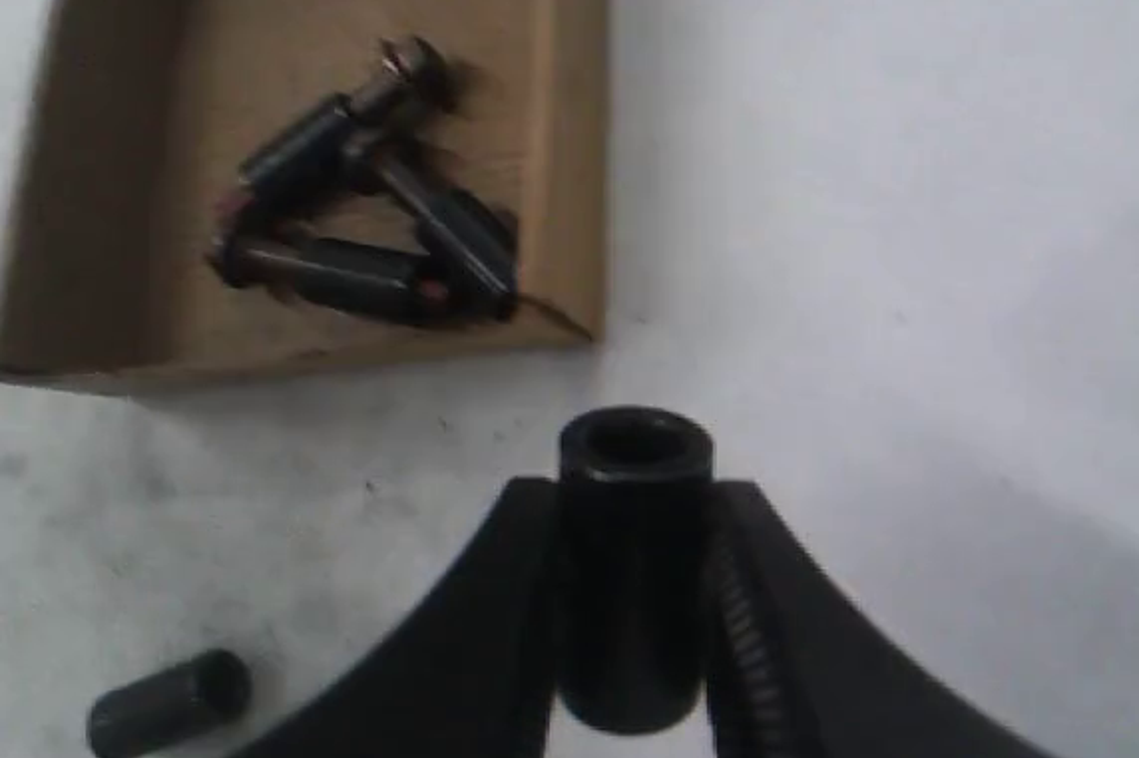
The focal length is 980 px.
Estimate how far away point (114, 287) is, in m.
0.278
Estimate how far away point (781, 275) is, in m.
0.222
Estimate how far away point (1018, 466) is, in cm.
19.4
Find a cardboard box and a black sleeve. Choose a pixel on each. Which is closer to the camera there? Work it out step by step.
Cardboard box: pixel (580, 86), depth ≈ 23.4 cm
Black sleeve: pixel (634, 573), depth ≈ 10.2 cm
Comparison: 10.2 < 23.4
Answer: black sleeve
